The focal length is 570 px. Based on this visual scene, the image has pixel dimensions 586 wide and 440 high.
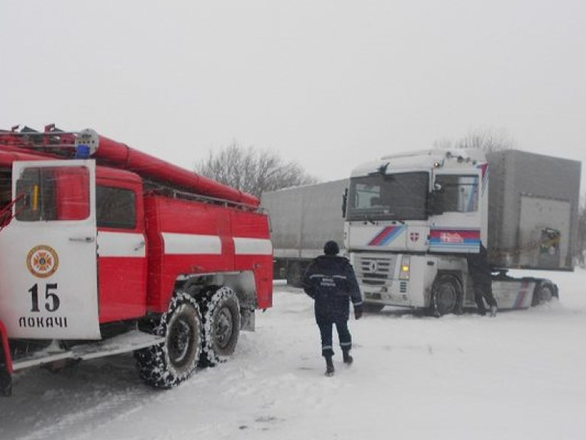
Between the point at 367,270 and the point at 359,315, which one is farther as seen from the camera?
the point at 367,270

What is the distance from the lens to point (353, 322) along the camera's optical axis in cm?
1206

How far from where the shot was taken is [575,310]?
16.1m

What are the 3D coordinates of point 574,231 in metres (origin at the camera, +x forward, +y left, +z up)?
(15.30, -7.52, -0.30)

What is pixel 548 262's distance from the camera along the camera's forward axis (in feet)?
47.4

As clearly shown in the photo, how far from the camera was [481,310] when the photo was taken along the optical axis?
13.7 metres

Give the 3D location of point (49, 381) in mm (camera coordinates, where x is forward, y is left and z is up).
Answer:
(6957, 2949, -1958)

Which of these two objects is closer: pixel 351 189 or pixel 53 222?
pixel 53 222

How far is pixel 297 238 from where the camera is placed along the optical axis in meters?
21.7

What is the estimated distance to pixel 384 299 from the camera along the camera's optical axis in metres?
13.1

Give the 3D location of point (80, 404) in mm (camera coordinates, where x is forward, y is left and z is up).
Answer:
(6141, 2276, -1974)

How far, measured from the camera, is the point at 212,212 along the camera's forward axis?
7781 millimetres

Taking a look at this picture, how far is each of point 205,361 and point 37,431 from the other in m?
2.68

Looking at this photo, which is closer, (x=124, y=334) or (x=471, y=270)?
(x=124, y=334)

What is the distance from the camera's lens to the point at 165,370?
653cm

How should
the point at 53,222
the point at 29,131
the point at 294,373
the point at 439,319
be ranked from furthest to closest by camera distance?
the point at 439,319, the point at 294,373, the point at 29,131, the point at 53,222

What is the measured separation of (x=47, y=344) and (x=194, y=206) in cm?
258

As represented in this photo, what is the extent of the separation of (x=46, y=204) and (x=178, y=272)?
1930 mm

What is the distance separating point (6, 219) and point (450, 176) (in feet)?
32.4

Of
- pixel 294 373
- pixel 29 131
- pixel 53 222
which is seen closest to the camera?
pixel 53 222

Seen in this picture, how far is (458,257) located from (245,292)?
245 inches

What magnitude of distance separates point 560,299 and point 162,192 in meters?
17.0

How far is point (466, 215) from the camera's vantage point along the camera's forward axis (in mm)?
12805
